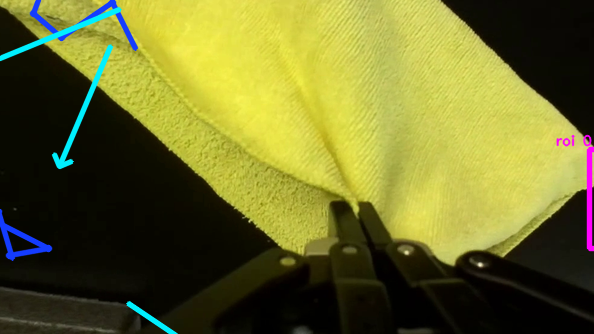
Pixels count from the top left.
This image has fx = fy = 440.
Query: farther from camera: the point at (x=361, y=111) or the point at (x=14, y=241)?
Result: the point at (x=14, y=241)
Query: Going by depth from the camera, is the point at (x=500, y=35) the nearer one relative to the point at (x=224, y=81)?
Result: no
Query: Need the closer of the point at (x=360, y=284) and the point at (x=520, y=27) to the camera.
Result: the point at (x=360, y=284)
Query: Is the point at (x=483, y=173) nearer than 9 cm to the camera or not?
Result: no
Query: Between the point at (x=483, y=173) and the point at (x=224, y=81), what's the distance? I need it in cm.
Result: about 11.5 cm
